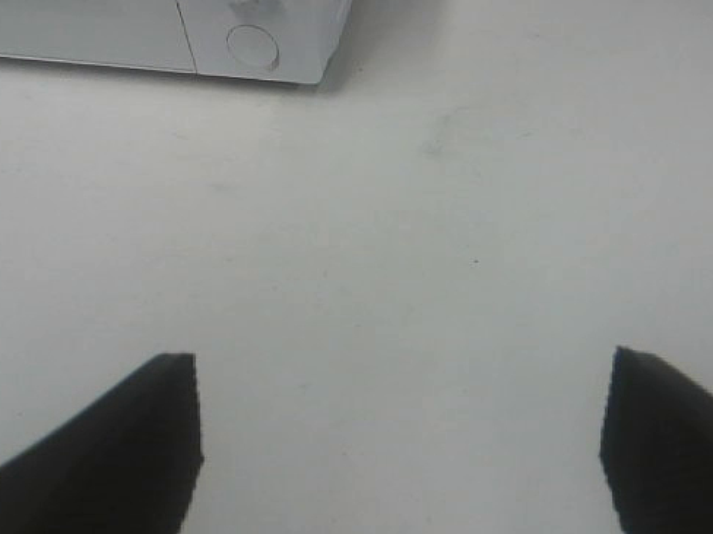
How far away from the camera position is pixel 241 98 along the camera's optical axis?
53.9 centimetres

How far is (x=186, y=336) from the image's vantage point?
1.364 feet

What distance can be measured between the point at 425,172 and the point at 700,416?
1.300 ft

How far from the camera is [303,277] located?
1.425ft

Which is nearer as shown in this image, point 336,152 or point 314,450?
point 314,450

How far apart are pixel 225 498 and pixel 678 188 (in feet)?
1.074

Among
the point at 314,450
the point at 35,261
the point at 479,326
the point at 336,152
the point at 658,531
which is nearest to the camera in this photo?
the point at 658,531

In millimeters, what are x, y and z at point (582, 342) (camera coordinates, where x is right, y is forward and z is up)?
(123, 395, -41)

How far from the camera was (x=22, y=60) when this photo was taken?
58.1 centimetres

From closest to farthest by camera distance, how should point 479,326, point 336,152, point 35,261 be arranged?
point 479,326 → point 35,261 → point 336,152

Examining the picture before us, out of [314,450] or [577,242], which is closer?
[314,450]

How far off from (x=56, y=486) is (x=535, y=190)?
41.7cm

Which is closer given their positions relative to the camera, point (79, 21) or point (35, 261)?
point (35, 261)

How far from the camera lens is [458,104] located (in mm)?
522

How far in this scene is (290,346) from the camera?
407mm

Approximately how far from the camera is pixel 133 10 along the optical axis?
49.8 centimetres

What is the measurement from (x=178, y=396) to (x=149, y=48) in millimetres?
462

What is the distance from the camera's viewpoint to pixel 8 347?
419mm

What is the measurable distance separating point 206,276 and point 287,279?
4.8 cm

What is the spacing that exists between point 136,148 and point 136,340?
159 mm

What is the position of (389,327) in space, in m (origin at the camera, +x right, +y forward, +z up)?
(0.018, 0.410, -0.034)

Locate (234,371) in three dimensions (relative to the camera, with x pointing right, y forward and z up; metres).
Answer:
(-0.065, 0.400, -0.055)

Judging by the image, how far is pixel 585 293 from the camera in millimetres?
414
